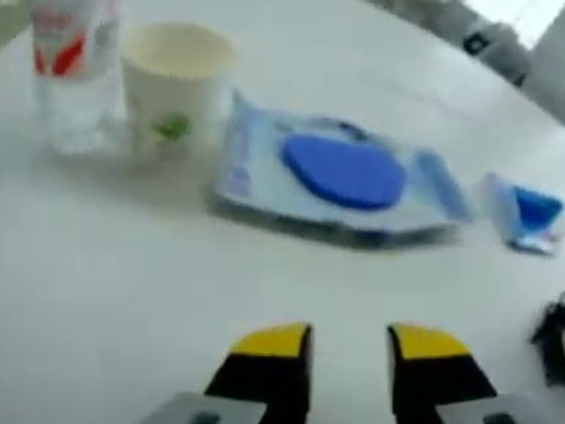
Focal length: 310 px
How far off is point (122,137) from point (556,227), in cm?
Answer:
56.8 centimetres
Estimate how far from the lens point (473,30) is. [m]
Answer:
1.976 metres
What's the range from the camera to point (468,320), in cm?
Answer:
20.1 centimetres
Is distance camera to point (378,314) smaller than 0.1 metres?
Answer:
no
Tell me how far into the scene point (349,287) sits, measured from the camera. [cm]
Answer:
19.4 centimetres
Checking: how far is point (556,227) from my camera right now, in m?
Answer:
0.350 metres
